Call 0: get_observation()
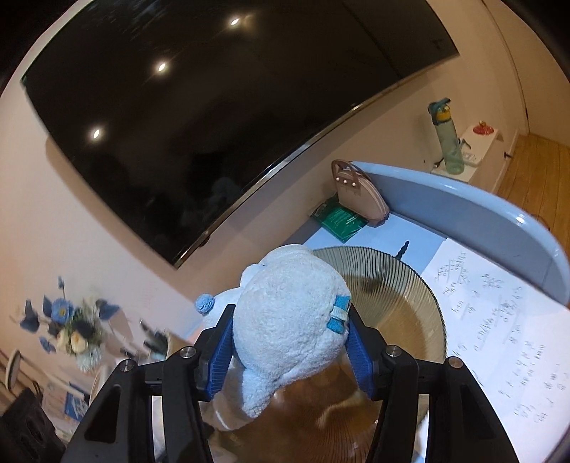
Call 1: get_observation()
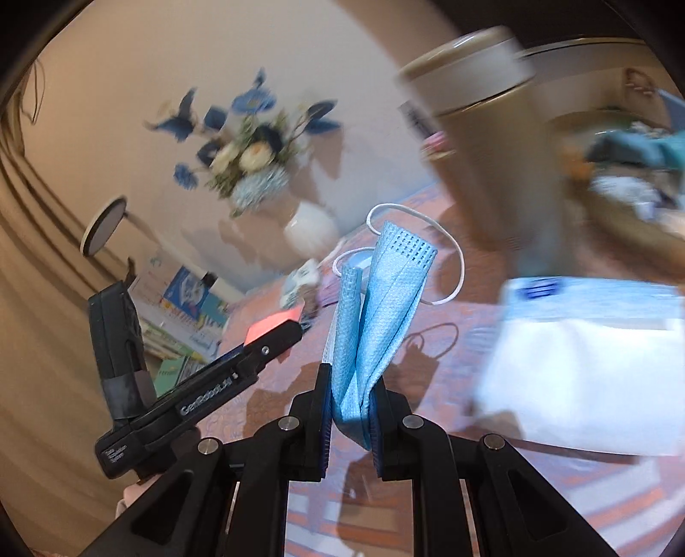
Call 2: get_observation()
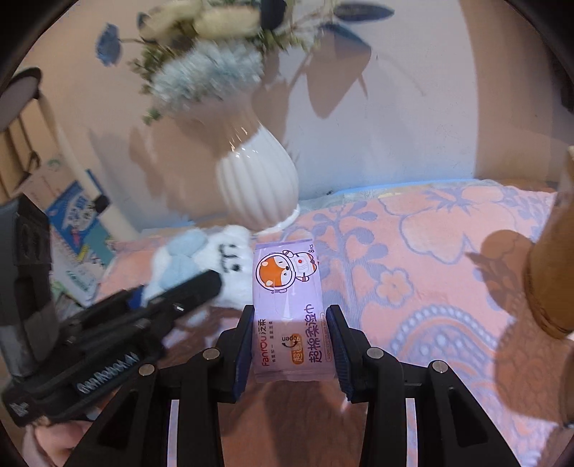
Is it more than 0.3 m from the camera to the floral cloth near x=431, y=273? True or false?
false
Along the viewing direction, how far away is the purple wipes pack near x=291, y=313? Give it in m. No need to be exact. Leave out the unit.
0.11
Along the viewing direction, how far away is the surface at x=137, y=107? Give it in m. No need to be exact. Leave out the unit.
0.22
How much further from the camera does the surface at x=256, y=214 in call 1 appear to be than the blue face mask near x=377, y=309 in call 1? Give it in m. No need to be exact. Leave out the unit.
0.42
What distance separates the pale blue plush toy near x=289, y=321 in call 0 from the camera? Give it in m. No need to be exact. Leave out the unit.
0.09
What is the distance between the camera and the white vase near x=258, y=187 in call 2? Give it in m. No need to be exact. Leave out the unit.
0.21
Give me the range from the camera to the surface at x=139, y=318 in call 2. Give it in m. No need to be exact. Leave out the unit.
0.08
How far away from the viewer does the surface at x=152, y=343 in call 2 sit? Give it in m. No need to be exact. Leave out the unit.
0.08
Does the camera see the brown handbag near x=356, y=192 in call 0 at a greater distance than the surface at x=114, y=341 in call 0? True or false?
false
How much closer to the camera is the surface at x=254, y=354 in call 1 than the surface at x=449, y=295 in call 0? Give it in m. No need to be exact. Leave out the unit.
0.04
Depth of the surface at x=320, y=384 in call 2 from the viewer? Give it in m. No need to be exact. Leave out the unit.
0.13
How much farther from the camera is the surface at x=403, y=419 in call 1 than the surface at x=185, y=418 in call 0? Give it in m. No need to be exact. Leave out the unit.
0.04
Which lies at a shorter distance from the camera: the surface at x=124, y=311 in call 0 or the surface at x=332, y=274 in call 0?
surface at x=332, y=274 in call 0
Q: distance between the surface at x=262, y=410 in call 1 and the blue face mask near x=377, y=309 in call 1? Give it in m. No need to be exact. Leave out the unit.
0.31
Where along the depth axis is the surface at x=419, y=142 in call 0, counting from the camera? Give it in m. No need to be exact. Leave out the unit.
0.50
